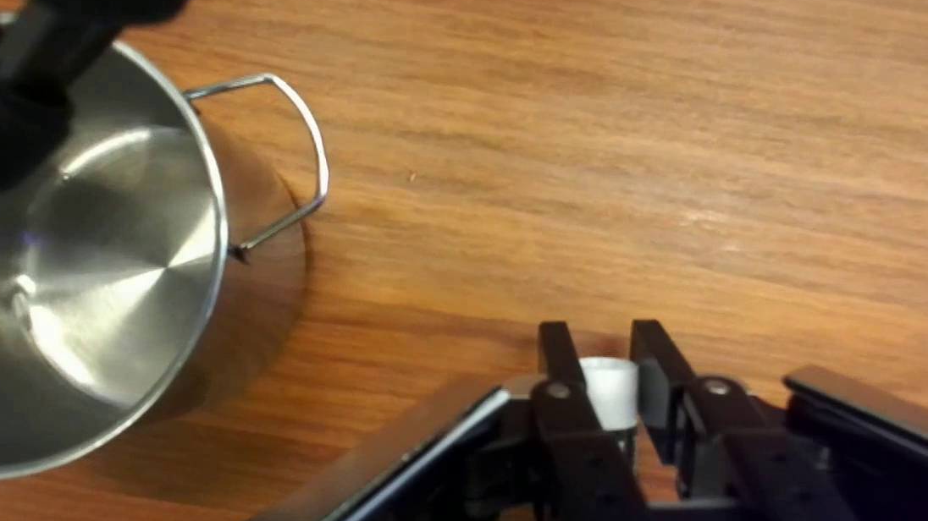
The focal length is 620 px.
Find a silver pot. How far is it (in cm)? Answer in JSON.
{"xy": [130, 309], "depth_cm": 19.5}
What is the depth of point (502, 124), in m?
0.197
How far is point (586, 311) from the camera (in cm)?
19.5
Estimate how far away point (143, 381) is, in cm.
19.4
